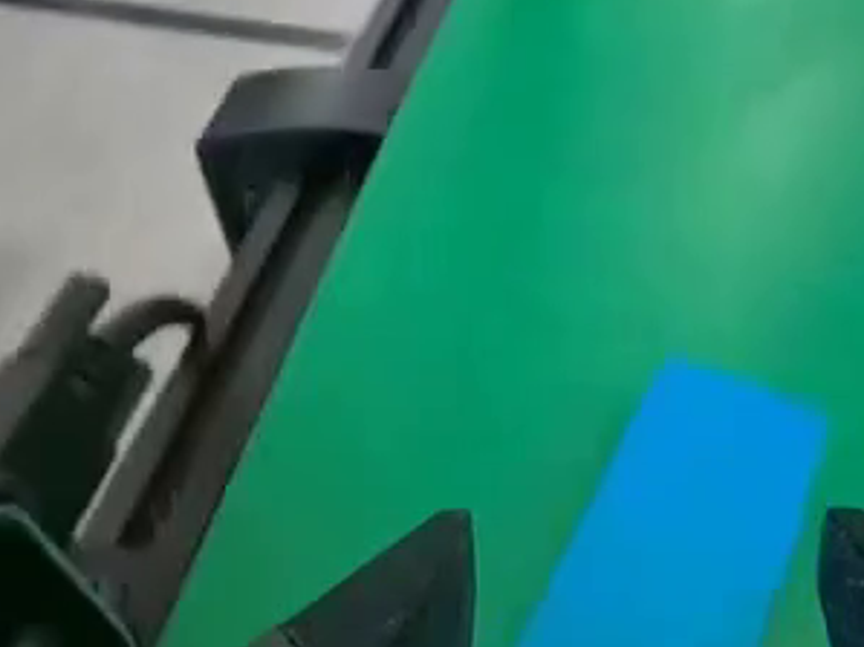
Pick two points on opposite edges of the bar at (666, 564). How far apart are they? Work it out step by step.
True size ≈ 2.9 cm
Edge pixels: (578, 529), (768, 605)
Size in the image = √((768 - 578)² + (605 - 529)²) = 205 px
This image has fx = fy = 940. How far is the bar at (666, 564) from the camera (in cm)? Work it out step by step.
Distance = focal length · true size / size in the image = 940 · 2.9 / 205 = 13.3 cm
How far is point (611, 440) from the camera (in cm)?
16.3
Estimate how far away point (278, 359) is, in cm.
17.7
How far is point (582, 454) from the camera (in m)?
0.16
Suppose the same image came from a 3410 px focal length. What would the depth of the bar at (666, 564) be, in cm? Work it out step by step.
Distance = focal length · true size / size in the image = 3410 · 2.9 / 205 = 48.2 cm
